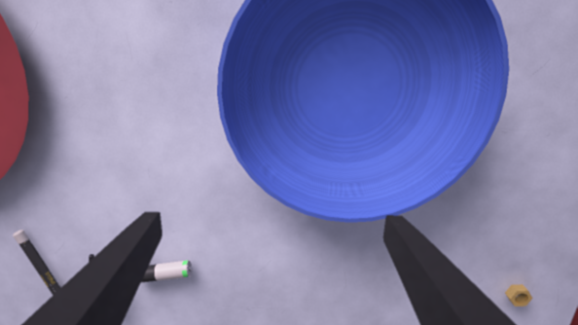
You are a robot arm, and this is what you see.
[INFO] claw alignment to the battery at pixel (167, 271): 9 cm left; 14 cm down
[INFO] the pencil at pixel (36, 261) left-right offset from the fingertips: 21 cm left
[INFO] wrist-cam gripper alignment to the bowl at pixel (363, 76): 6 cm right; 3 cm up
